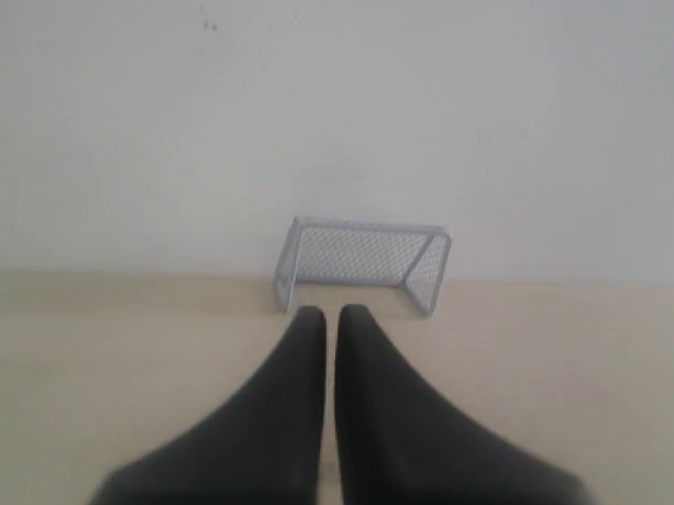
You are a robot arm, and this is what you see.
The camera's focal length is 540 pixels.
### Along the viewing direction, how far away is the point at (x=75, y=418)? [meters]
0.443 metres

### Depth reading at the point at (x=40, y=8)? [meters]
0.540 metres

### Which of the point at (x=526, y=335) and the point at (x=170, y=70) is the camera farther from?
the point at (x=526, y=335)

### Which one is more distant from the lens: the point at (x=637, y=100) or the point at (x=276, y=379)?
the point at (x=637, y=100)

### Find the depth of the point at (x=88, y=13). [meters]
0.553 metres

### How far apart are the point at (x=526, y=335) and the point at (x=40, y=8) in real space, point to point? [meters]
0.668 metres

